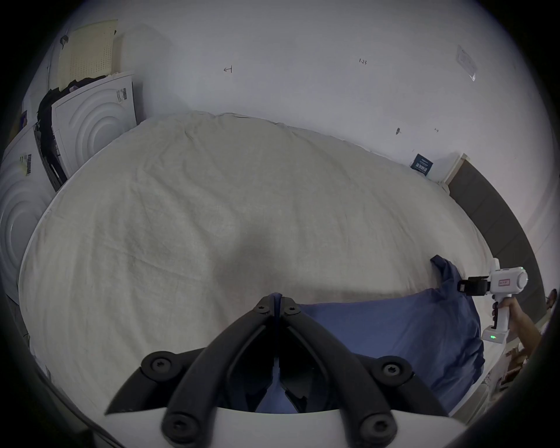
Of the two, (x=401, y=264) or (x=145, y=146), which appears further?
(x=145, y=146)

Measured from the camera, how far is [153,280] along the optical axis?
18.0 centimetres

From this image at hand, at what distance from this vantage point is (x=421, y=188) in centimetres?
61.2

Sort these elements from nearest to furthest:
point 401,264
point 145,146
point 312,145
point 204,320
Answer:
point 204,320, point 401,264, point 145,146, point 312,145

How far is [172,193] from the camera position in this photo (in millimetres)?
281

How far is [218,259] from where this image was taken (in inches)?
8.77

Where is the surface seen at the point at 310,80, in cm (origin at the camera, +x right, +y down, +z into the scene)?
(14.7, -70.9, 60.1)

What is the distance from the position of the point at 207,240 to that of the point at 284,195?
0.179m

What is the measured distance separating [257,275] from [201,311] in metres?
0.090

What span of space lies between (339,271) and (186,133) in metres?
0.637

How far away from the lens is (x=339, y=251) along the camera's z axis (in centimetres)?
27.4

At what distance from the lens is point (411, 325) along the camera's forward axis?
196mm

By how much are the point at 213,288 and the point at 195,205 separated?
15.5cm

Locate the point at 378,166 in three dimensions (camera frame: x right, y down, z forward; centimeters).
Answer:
(42.5, -25.1, 61.3)

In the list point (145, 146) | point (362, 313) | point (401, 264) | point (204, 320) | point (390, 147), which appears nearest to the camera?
point (204, 320)

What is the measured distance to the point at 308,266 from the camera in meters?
0.245

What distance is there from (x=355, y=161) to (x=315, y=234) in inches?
18.03

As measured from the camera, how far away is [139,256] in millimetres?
193

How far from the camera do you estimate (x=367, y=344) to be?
0.175m

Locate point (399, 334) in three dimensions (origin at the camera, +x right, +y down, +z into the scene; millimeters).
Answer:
(195, 179, 186)

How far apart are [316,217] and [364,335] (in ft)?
0.733

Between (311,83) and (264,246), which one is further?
(311,83)
